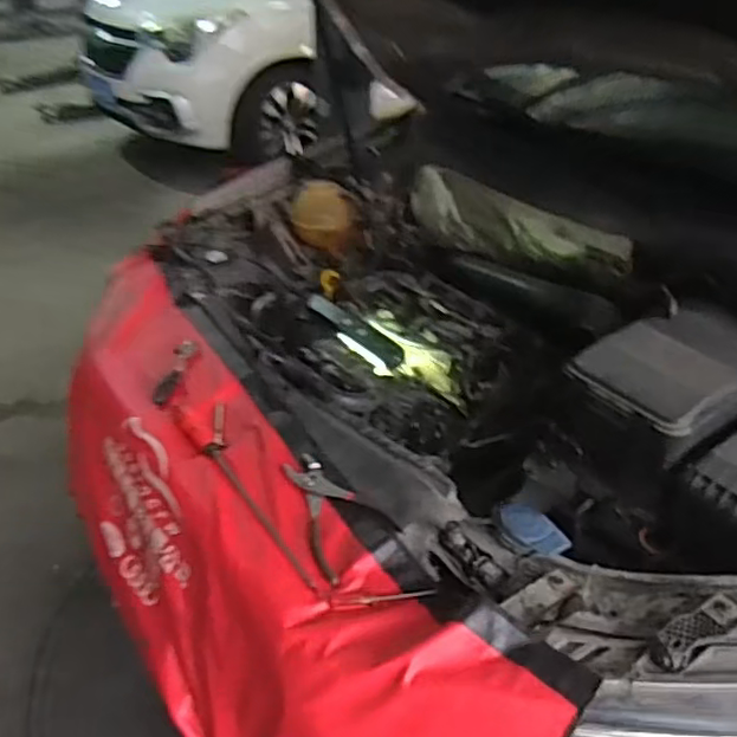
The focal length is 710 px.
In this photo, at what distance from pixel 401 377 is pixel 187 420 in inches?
17.11

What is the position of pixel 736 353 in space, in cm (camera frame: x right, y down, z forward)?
(52.9, -2.2, 103.9)

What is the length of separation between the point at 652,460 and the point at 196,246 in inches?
42.59

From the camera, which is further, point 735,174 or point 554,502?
point 735,174

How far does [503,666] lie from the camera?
0.741 metres

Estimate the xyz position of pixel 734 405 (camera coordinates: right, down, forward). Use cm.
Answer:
(51.5, 5.2, 101.7)

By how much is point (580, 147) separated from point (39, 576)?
6.075 feet

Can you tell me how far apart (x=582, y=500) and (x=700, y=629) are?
351mm

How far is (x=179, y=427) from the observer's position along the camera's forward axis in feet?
3.510

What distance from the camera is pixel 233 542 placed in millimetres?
897

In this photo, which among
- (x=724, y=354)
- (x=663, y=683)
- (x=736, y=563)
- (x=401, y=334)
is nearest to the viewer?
(x=663, y=683)

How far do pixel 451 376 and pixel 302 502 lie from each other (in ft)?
1.704

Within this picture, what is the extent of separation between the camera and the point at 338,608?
32.43 inches

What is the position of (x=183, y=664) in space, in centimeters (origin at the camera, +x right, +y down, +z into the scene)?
(-26.1, 41.8, 99.7)

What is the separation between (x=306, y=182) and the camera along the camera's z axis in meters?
1.822

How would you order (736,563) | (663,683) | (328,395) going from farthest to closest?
1. (328,395)
2. (736,563)
3. (663,683)

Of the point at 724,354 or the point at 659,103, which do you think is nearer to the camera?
the point at 724,354

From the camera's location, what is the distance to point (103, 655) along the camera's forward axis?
173.5cm

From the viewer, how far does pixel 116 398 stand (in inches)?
46.46

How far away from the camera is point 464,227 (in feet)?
5.575

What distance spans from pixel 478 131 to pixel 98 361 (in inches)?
48.56

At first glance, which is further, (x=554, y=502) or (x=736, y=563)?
(x=554, y=502)

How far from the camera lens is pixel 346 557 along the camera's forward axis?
34.97 inches
